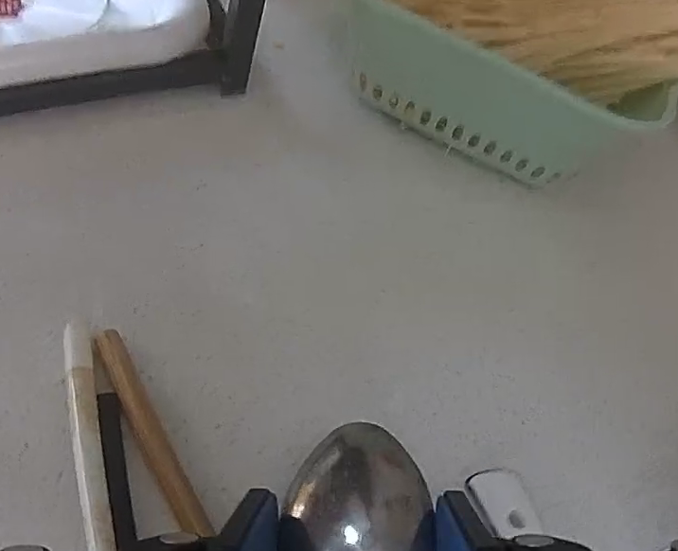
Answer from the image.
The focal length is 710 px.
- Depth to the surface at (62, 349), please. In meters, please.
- around 0.20m
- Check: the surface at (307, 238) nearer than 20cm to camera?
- no
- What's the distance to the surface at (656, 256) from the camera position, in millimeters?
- around 285mm
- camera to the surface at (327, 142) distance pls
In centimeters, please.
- around 27cm
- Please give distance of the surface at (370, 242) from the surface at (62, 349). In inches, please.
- around 4in
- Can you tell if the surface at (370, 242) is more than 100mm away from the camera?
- yes
